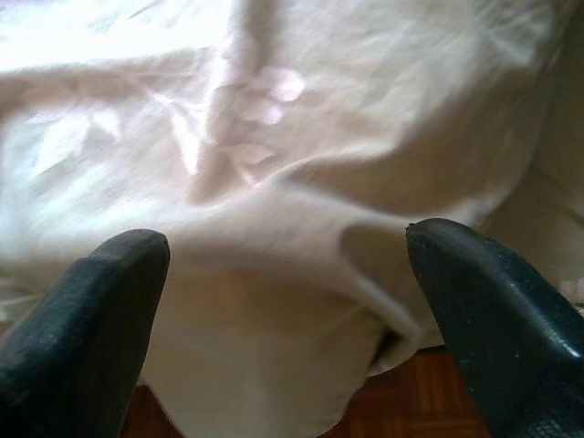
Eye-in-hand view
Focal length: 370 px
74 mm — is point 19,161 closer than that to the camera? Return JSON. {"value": false}
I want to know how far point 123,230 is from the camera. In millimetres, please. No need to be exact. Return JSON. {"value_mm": 130}
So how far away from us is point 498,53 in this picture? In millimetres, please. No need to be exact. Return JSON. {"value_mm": 150}
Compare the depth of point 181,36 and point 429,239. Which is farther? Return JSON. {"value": "point 181,36"}
